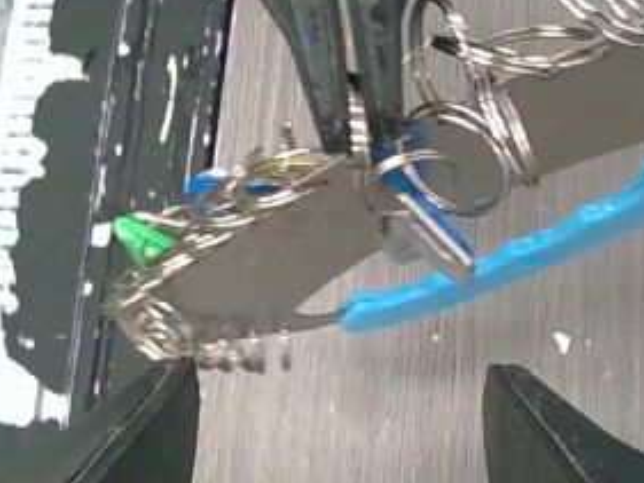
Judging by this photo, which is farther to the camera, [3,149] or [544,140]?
[3,149]

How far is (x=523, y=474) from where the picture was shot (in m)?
0.119

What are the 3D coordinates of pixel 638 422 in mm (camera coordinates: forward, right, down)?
(434, 156, 89)

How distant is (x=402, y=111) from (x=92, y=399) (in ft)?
1.198

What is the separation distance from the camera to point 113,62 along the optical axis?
1.697 ft

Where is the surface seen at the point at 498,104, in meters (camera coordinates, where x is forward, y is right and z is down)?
(0.155, 0.030, -0.024)

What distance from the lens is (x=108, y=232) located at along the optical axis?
497 mm

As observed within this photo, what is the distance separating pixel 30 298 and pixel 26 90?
0.121 meters

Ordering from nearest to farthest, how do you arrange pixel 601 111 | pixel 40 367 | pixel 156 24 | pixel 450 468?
pixel 601 111 → pixel 450 468 → pixel 40 367 → pixel 156 24

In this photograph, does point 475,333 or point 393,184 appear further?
point 475,333

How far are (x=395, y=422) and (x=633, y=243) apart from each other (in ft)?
0.497

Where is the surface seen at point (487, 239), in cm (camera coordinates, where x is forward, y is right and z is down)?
(46.4, 8.6, -0.1)

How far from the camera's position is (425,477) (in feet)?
1.458

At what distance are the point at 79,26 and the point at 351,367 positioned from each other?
25.2 centimetres

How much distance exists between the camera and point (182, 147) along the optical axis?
50.2 centimetres

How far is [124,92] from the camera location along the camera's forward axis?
513 millimetres

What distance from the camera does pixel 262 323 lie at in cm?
21.7

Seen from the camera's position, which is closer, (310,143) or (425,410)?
(425,410)

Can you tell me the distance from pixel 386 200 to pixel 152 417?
0.230 feet

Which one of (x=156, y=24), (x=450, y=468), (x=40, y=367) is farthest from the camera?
(x=156, y=24)

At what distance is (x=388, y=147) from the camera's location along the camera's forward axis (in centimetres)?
16.0

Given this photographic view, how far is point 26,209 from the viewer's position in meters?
0.506

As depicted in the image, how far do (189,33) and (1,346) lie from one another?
0.664ft
